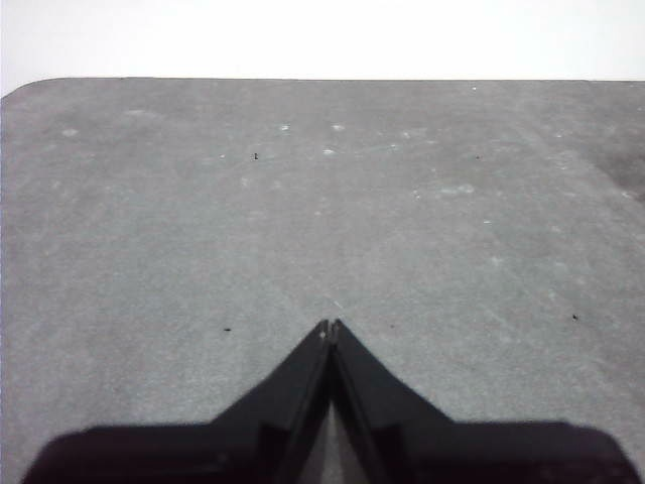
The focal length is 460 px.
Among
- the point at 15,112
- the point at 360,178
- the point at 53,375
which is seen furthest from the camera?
the point at 15,112

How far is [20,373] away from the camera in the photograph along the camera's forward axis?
243 mm

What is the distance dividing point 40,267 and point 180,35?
1.496ft

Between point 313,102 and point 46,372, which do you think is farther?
point 313,102

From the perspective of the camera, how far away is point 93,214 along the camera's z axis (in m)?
0.37

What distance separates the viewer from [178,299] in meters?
0.29

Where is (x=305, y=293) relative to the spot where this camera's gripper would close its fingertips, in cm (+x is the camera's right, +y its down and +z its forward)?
(-1.6, 0.7, 16.8)

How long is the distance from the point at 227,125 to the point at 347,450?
485 millimetres

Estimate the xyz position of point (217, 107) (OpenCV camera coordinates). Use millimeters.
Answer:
(-144, -172, 585)

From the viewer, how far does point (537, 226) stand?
14.77 inches

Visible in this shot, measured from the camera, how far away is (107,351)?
25.7 centimetres

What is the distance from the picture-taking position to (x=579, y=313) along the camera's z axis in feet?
0.96

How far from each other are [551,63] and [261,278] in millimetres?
631

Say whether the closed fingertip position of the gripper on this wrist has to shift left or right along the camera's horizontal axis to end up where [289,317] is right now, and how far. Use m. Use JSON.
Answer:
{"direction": "left", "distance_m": 0.025}

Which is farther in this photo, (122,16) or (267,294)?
(122,16)

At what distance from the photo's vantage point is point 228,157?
465mm

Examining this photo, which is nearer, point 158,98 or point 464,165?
point 464,165

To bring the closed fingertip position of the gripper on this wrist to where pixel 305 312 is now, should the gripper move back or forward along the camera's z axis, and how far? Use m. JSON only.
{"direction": "forward", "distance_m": 0.154}

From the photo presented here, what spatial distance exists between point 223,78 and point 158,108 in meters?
0.15

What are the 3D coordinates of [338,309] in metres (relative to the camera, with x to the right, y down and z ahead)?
(0.005, 0.042, 0.290)

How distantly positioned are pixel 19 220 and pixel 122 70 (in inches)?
15.44

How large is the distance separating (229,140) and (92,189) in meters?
0.15

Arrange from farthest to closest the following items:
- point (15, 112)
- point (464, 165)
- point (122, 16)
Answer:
1. point (122, 16)
2. point (15, 112)
3. point (464, 165)

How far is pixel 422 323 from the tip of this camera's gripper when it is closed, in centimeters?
16.1

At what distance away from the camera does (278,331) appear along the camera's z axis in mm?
273

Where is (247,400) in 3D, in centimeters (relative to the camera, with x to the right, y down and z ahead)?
(-1.6, 3.0, 8.6)

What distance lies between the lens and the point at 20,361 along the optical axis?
0.817 feet
